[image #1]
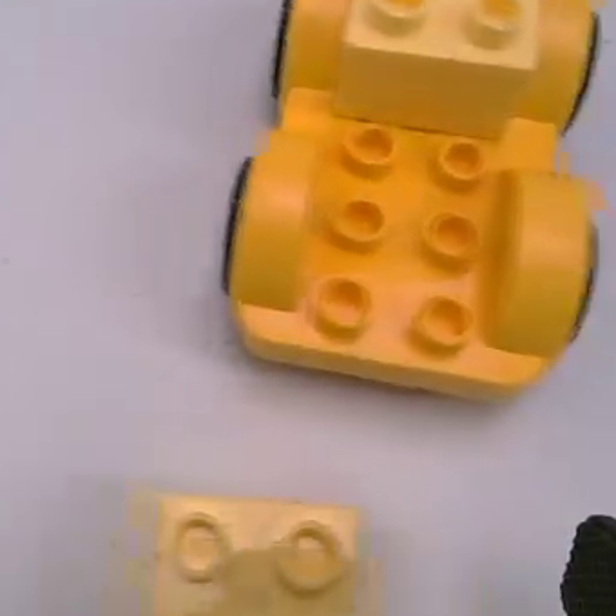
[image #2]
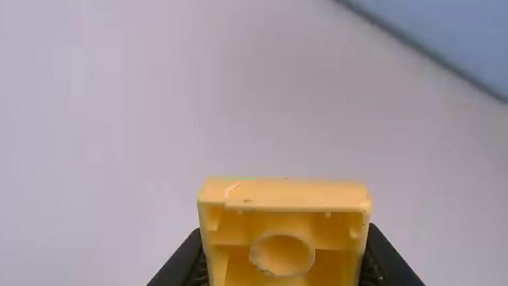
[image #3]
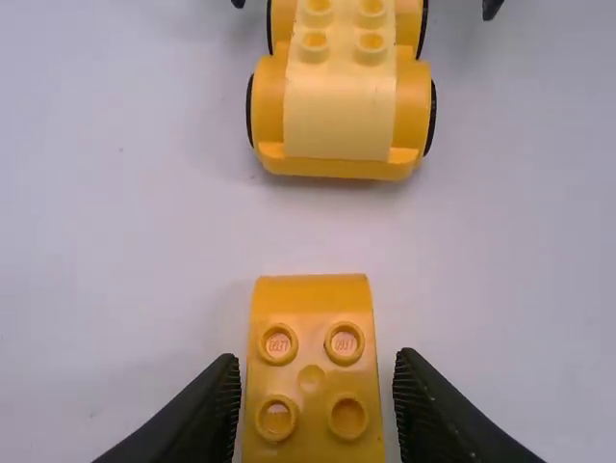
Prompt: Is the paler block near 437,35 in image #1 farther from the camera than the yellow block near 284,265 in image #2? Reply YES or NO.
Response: YES.

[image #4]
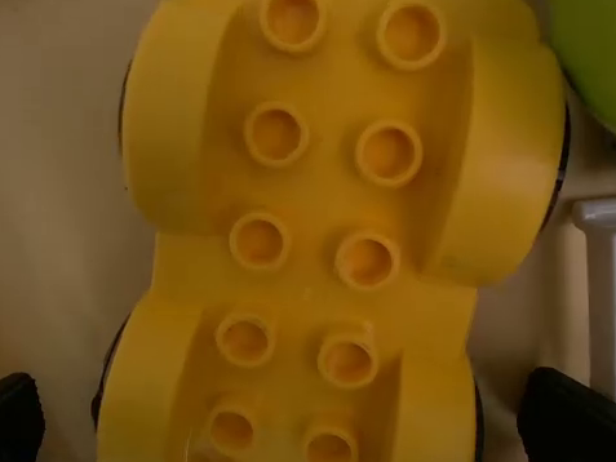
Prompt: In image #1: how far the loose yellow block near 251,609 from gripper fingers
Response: Approximately 13 mm.

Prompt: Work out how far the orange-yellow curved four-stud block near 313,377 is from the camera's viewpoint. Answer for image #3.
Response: Approximately 87 mm.

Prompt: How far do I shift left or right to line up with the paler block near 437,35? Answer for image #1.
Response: Right: 35 mm.

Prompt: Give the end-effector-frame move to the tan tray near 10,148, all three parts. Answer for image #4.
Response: Left: 56 mm, then up: 40 mm, then forward: 29 mm.

